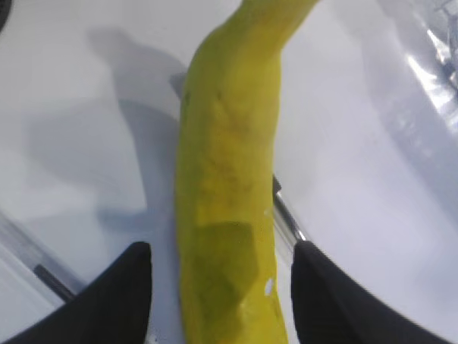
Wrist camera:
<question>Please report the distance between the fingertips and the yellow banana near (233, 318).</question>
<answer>1.0 in</answer>
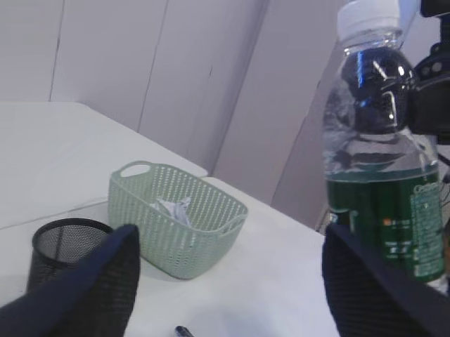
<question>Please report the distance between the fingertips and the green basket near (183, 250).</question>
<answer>14.7 in</answer>
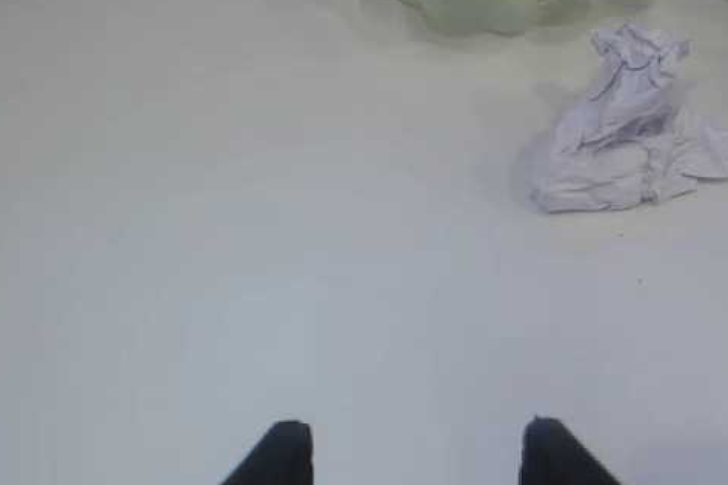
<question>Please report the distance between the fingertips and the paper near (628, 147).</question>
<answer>13.6 in</answer>
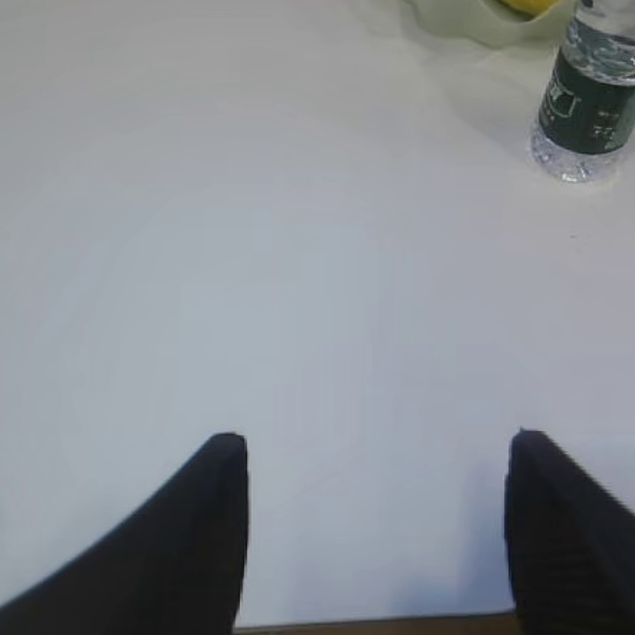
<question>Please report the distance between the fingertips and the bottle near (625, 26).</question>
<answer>13.4 in</answer>
